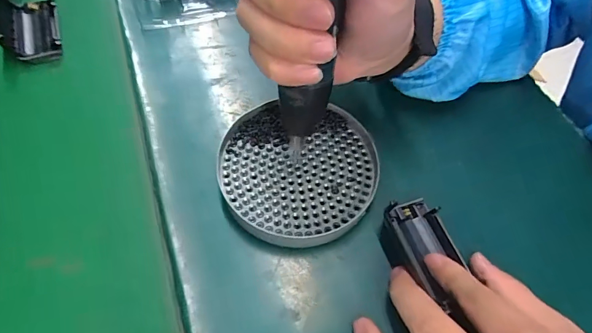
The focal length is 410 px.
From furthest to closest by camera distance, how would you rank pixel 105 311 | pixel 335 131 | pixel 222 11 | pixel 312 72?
pixel 222 11 > pixel 335 131 > pixel 105 311 > pixel 312 72

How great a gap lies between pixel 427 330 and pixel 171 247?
0.555 feet

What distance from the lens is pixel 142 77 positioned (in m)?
0.35

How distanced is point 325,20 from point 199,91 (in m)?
0.18

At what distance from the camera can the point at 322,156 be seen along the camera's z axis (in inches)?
12.09

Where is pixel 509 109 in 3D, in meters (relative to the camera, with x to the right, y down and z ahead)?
(0.187, -0.050, 0.359)

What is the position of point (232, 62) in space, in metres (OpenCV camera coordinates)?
(-0.057, -0.092, 0.365)

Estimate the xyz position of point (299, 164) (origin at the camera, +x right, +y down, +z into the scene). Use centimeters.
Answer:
(0.2, -0.2, 30.3)

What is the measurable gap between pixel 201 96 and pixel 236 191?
0.10m

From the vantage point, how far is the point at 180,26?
1.257 ft

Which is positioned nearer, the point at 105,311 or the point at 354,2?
the point at 354,2

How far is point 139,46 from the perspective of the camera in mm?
366

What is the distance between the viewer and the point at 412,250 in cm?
27.5

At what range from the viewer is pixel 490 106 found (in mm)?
361

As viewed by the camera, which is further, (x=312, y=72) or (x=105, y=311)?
(x=105, y=311)

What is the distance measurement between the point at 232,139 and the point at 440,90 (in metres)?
0.17

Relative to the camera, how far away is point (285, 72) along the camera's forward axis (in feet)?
0.71

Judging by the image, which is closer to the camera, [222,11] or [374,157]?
[374,157]

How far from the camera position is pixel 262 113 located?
31.8 centimetres

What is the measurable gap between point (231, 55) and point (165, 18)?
0.08m

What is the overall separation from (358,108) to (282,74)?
13.6 centimetres

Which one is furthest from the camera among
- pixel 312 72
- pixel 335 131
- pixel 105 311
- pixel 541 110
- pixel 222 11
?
pixel 222 11

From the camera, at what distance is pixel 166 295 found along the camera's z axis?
287 millimetres
